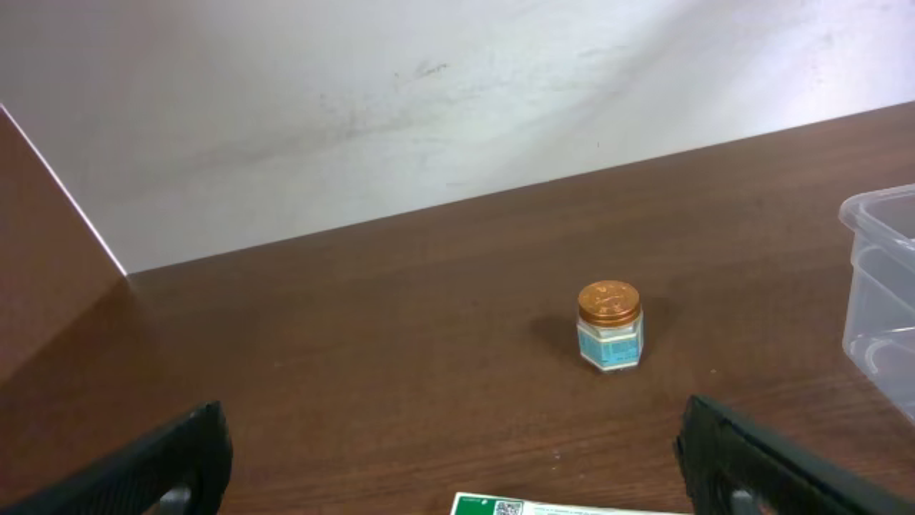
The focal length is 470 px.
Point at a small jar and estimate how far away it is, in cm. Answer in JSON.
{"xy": [611, 335], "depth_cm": 30.0}
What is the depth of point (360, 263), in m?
0.54
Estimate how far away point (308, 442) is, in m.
0.33
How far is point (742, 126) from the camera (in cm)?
58.7
